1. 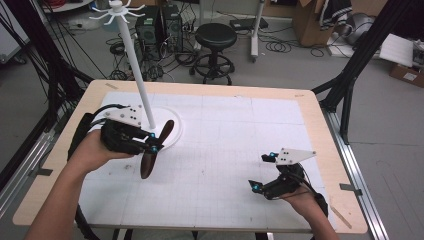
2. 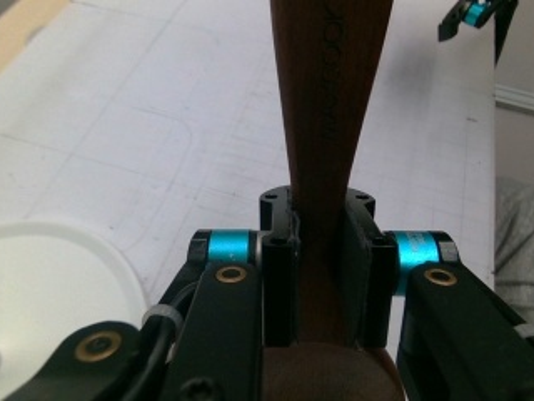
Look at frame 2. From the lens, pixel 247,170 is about 325 mm away.
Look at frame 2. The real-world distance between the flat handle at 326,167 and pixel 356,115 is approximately 14 mm.
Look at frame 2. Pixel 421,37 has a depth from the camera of 421 mm.
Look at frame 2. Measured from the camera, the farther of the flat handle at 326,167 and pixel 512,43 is pixel 512,43.
